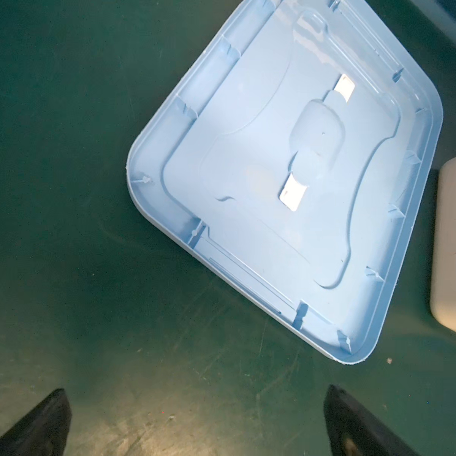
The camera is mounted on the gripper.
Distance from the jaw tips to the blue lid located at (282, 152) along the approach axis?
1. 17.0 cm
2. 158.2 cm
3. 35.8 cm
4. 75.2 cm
1. 17.0 cm
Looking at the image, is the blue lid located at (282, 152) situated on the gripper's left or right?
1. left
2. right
2. right
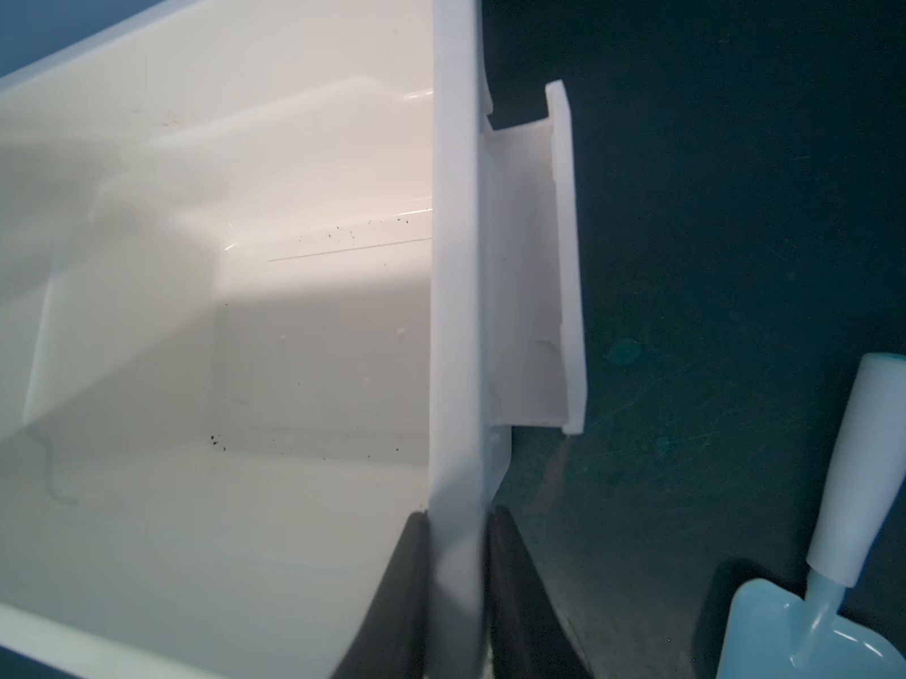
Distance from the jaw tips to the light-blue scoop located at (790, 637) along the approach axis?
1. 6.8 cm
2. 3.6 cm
2. 3.6 cm
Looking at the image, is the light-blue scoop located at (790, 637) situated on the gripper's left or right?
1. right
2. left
1. right
